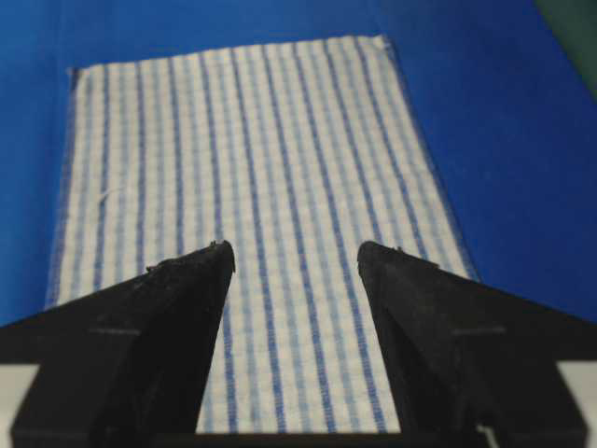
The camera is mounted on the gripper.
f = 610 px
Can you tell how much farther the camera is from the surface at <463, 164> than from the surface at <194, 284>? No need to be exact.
13 inches
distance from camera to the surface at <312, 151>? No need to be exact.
18 inches
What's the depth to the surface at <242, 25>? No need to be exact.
21 inches
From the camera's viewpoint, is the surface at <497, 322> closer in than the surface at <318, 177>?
yes
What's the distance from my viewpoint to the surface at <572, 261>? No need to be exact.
16 inches
